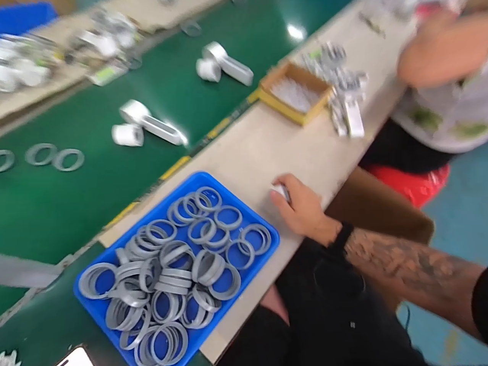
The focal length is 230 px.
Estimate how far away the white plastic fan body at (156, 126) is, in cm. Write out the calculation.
Edge pixels: (123, 104), (179, 145)
Real span ~ 17.8 cm
Apparent span = sqrt((179 - 123)**2 + (145 - 104)**2) = 69 px
Distance = focal length * real span / apparent span = 230 * 17.8 / 69 = 59.3 cm
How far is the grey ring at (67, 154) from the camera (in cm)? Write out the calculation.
Edge pixels: (53, 160), (84, 160)
Real span ~ 7.8 cm
Apparent span = 84 - 53 = 31 px
Distance = focal length * real span / apparent span = 230 * 7.8 / 31 = 57.9 cm
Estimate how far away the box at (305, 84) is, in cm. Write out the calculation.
Edge pixels: (267, 74), (322, 109)
Real span ~ 18.3 cm
Apparent span = sqrt((322 - 267)**2 + (109 - 74)**2) = 65 px
Distance = focal length * real span / apparent span = 230 * 18.3 / 65 = 64.8 cm
